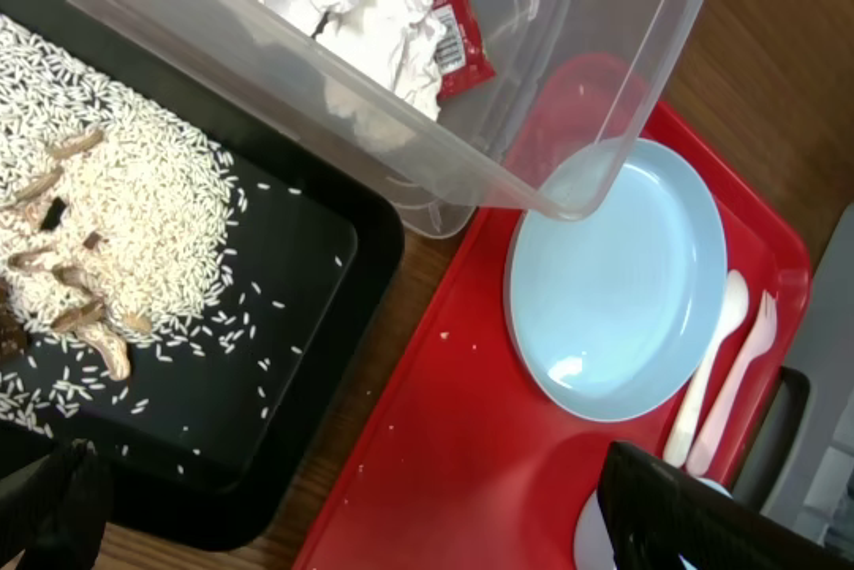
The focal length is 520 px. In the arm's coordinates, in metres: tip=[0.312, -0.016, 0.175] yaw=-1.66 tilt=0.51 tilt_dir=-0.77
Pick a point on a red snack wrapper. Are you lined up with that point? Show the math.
Red snack wrapper: pixel (461, 56)
Going straight down, the gripper lands at: (235, 328)
Error right in the picture ≈ 0.121 m
Error up in the picture ≈ 0.149 m
Picture right, in the arm's axes = (cos(yaw), sin(yaw)) = (cos(-1.66), sin(-1.66)) = (-0.089, -0.996)
Picture up, in the arm's axes = (-sin(yaw), cos(yaw)) = (0.996, -0.089)
Move = error right × picture right + error up × picture up = 0.121 × (-0.089, -0.996) + 0.149 × (0.996, -0.089) = (0.138, -0.134) m
New position = tip + move = (0.312, -0.016) + (0.138, -0.134) = (0.450, -0.150) m
Length of the move = √(0.138² + (-0.134)²) = 0.192 m
Lined up (within 0.02 m)? 0.192 ≥ 0.02, so no
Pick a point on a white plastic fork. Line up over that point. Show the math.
White plastic fork: pixel (759, 341)
Going straight down, the gripper lands at: (235, 328)
Error right in the picture ≈ 0.402 m
Error up in the picture ≈ -0.026 m
Picture right, in the arm's axes = (cos(yaw), sin(yaw)) = (cos(-1.66), sin(-1.66)) = (-0.089, -0.996)
Picture up, in the arm's axes = (-sin(yaw), cos(yaw)) = (0.996, -0.089)
Move = error right × picture right + error up × picture up = 0.402 × (-0.089, -0.996) + (-0.026) × (0.996, -0.089) = (-0.062, -0.398) m
New position = tip + move = (0.312, -0.016) + (-0.062, -0.398) = (0.250, -0.414) m
Length of the move = √((-0.062)² + (-0.398)²) = 0.403 m
Lined up before the move (within 0.02 m)? 0.403 ≥ 0.02, so no
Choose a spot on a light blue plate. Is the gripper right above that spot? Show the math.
Light blue plate: pixel (615, 276)
Going straight down, the gripper lands at: (235, 328)
Error right in the picture ≈ 0.256 m
Error up in the picture ≈ 0.026 m
Picture right, in the arm's axes = (cos(yaw), sin(yaw)) = (cos(-1.66), sin(-1.66)) = (-0.089, -0.996)
Picture up, in the arm's axes = (-sin(yaw), cos(yaw)) = (0.996, -0.089)
Move = error right × picture right + error up × picture up = 0.256 × (-0.089, -0.996) + 0.026 × (0.996, -0.089) = (0.003, -0.257) m
New position = tip + move = (0.312, -0.016) + (0.003, -0.257) = (0.315, -0.273) m
Length of the move = √(0.003² + (-0.257)²) = 0.257 m
Lined up (within 0.02 m)? 0.257 ≥ 0.02, so no
